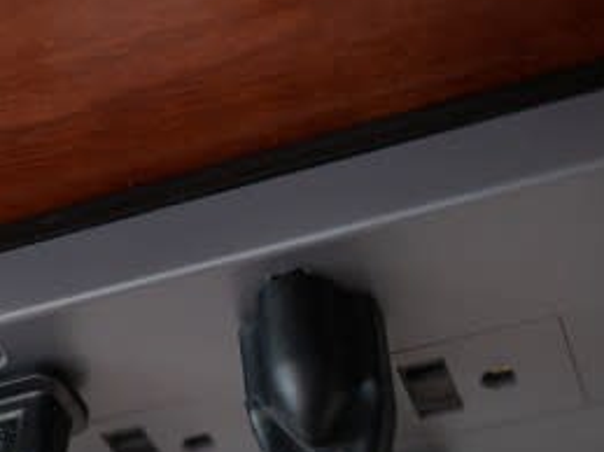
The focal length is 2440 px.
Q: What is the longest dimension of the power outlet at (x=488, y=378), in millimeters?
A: 32mm
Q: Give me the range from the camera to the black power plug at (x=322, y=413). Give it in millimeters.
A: 400mm
